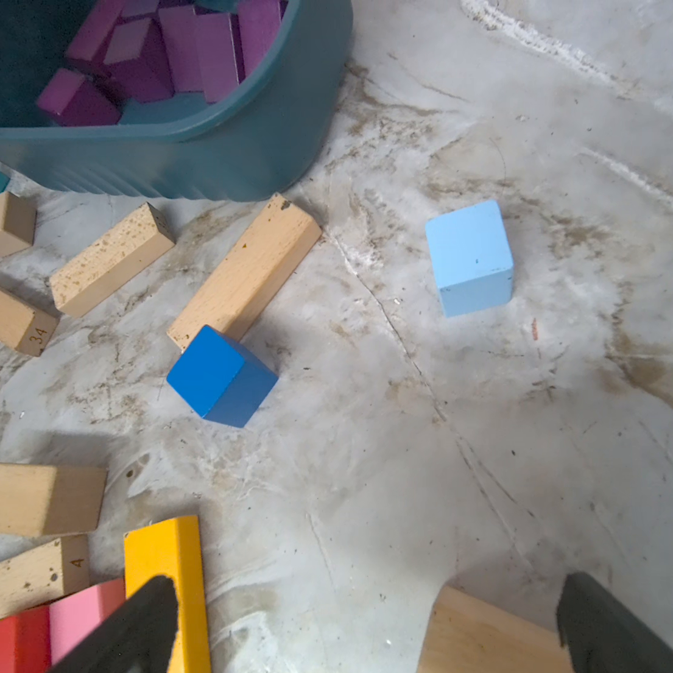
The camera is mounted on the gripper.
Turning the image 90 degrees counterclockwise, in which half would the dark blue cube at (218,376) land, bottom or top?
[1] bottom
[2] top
[1]
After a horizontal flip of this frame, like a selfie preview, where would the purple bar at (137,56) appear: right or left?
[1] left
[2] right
[2]
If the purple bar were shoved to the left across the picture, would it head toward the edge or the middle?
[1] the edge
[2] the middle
[1]
